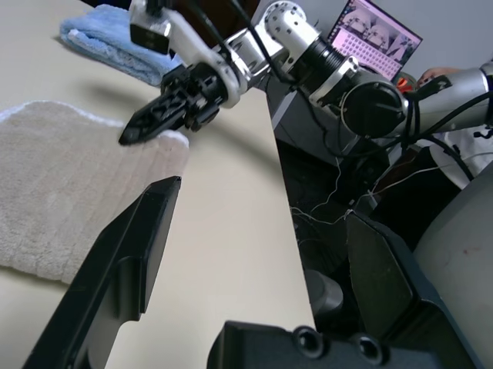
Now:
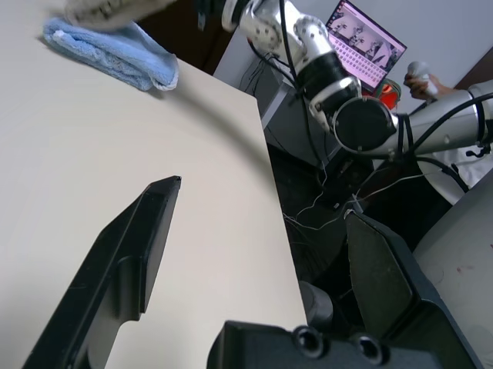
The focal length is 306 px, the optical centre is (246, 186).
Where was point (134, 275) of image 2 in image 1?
on the gripper
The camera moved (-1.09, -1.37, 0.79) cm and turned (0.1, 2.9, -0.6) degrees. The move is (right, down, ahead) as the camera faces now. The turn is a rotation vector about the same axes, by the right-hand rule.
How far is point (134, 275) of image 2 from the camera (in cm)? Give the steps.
In image 1: it moves with the camera, so can't triangulate
Depth by eye ≈ 7.9 cm
